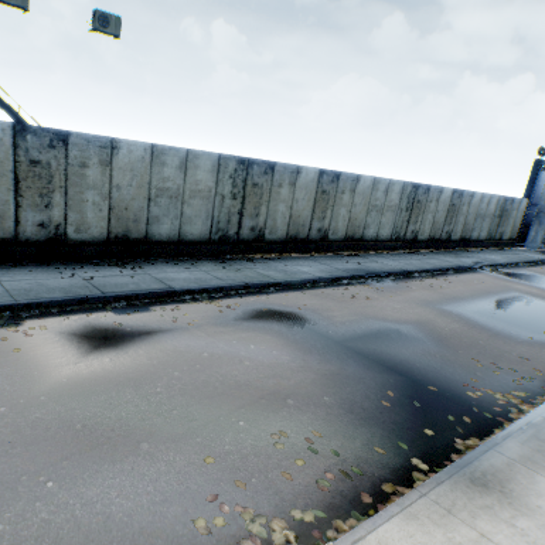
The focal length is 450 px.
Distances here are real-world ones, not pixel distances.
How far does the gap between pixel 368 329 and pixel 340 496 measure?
656 centimetres

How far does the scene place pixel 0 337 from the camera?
7.68 meters

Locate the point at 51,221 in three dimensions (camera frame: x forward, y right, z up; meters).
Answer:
(11.76, -5.88, 1.33)

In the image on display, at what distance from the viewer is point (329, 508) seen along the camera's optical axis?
16.5ft

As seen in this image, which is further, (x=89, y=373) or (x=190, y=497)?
(x=89, y=373)

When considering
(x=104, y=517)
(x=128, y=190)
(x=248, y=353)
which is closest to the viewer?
(x=104, y=517)

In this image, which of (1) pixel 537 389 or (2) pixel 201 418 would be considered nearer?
(2) pixel 201 418

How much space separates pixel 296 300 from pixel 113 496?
8.78 metres

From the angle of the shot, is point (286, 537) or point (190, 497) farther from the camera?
point (190, 497)

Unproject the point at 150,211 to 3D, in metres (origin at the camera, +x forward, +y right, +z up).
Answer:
(13.67, -3.73, 1.82)

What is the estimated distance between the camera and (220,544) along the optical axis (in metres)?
4.26

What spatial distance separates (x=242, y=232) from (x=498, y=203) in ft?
68.9

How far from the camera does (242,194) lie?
15.9 m

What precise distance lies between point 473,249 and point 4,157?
87.0 feet

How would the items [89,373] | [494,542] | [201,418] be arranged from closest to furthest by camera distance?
[494,542], [201,418], [89,373]

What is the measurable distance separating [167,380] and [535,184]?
3351cm

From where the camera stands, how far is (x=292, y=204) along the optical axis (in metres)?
17.7

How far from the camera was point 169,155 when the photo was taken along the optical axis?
44.6 ft

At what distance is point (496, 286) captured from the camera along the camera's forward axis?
19709mm

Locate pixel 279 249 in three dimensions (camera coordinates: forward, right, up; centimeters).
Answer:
(1788, 21, 84)

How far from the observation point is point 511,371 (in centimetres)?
1028

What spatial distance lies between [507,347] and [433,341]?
6.86ft

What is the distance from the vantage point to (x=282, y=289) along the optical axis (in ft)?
45.5
